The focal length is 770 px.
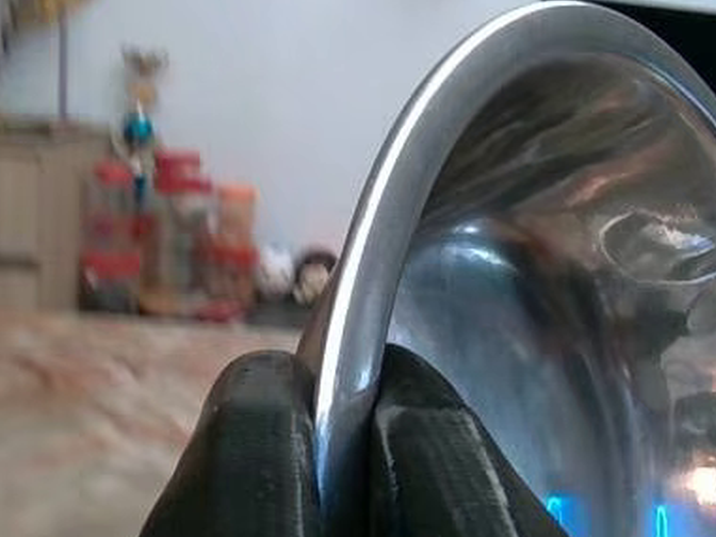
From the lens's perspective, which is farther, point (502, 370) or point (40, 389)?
point (40, 389)

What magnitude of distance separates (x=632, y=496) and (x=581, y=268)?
0.177 ft

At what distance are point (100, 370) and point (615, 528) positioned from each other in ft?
1.937

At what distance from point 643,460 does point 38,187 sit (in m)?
1.037

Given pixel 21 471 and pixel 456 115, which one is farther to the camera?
pixel 21 471

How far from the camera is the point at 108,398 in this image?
61.3 cm

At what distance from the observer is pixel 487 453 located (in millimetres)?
70

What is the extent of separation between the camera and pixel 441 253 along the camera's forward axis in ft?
0.506

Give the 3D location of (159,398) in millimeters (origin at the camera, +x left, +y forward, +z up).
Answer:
(168, 628, -110)

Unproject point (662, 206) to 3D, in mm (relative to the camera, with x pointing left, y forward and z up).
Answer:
(-63, 170, 13)

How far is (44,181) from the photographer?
1.069m

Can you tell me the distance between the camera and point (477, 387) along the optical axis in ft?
0.524

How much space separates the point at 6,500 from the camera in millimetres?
436

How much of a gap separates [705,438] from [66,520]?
366mm

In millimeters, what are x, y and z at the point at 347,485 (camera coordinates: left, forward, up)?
(1, 74, -21)

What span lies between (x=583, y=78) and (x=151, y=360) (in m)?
0.654

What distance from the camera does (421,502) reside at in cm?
6.5

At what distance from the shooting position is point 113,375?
0.670 m

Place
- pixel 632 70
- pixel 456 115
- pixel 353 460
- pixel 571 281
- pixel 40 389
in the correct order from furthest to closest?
pixel 40 389 > pixel 571 281 > pixel 632 70 > pixel 456 115 > pixel 353 460

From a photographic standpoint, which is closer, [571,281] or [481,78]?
[481,78]

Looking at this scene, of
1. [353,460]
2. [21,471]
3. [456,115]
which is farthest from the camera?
[21,471]

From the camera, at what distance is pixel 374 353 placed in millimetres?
80

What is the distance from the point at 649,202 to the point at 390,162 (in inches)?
3.92
